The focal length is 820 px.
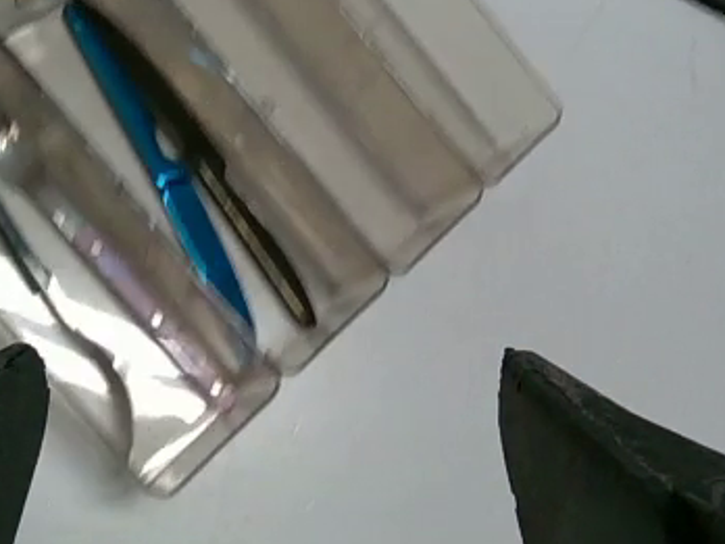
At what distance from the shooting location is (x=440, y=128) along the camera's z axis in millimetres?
519

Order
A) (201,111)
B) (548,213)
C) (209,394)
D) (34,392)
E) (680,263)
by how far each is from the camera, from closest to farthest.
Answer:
1. (34,392)
2. (209,394)
3. (201,111)
4. (548,213)
5. (680,263)

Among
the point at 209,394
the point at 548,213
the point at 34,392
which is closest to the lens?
the point at 34,392

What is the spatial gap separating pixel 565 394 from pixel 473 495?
14.74 inches

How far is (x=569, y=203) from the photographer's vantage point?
554 millimetres

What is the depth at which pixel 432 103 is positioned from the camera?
1.709 ft

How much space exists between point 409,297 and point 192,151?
0.150 metres

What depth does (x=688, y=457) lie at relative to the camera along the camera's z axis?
0.096 metres

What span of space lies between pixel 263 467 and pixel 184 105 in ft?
0.655

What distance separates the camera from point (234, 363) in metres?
0.422

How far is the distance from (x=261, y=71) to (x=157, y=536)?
26.1 cm

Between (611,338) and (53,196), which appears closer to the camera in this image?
(53,196)

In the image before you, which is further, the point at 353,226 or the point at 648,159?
the point at 648,159

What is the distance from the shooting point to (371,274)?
1.556 ft

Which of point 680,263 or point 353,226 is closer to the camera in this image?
point 353,226

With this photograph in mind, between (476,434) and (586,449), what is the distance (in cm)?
38.8

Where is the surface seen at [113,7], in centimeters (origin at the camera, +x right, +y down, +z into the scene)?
(-13.6, -14.5, 43.7)

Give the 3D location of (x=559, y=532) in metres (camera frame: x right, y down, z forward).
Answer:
(0.027, 0.036, 0.116)

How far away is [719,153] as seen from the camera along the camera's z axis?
2.063 ft

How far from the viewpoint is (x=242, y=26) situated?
0.473m

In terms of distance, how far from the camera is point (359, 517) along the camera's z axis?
1.444 ft

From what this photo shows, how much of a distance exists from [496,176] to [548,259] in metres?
0.063

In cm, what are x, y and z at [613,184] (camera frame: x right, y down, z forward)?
(17.1, -6.0, 57.5)
